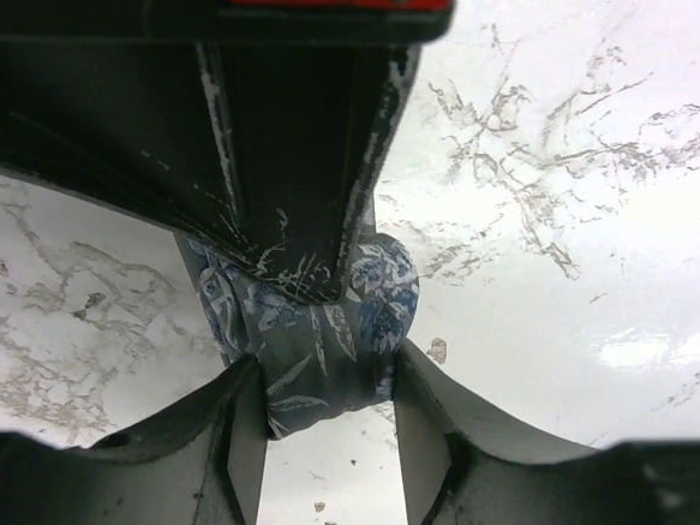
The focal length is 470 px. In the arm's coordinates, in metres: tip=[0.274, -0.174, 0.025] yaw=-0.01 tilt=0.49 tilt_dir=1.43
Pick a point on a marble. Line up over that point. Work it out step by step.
Marble: pixel (544, 189)
Going straight down, the gripper lands at: (331, 349)
Gap right in the picture ≈ 0.073 m
Gap up in the picture ≈ 0.046 m
Picture right, in the arm's axes = (cos(yaw), sin(yaw)) = (cos(-0.01), sin(-0.01)) = (1.000, -0.010)
Picture up, in the arm's axes = (-sin(yaw), cos(yaw)) = (0.010, 1.000)
Move = gap right × picture right + gap up × picture up = 0.073 × (1.000, -0.010) + 0.046 × (0.010, 1.000) = (0.073, 0.045) m
Goal = tip + move = (0.274, -0.174) + (0.073, 0.045) = (0.347, -0.129) m
Length of the move = √(0.073² + 0.045²) = 0.086 m
Lined up before moving (within 0.02 m)? 0.086 ≥ 0.02, so no
